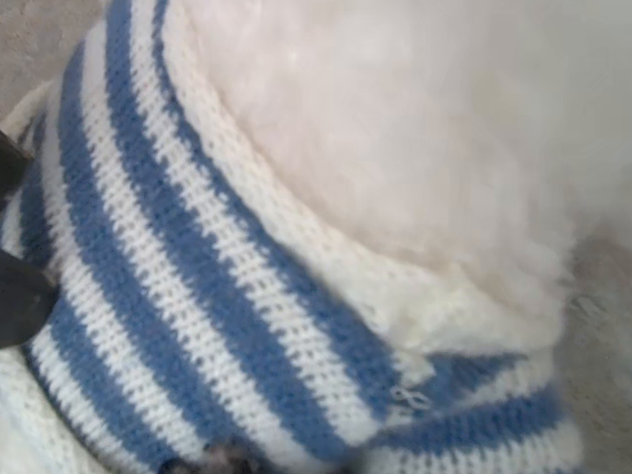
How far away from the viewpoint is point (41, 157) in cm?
10.0

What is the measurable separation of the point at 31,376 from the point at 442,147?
0.276 feet

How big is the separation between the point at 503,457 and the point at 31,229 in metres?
0.095

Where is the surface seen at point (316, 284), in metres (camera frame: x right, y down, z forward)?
(-0.001, 0.007, 0.078)

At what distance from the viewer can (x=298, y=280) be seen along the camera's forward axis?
0.078 metres

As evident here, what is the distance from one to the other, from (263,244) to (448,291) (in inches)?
1.08

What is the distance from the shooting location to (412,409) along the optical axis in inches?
3.29

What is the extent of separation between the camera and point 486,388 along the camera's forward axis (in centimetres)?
8.7

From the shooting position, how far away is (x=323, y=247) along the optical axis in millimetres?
76

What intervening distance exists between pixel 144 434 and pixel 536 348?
66mm

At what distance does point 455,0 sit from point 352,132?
23mm

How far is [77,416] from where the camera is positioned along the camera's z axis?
0.277 ft

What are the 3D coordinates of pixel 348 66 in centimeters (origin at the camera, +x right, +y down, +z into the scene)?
(0.4, -2.5, 7.7)

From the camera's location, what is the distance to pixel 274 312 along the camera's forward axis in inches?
3.09

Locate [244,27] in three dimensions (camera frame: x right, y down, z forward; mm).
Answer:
(-13, -34, 81)

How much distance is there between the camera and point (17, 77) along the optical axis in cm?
20.1

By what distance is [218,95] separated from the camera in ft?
0.263

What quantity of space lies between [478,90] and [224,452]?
0.068 m
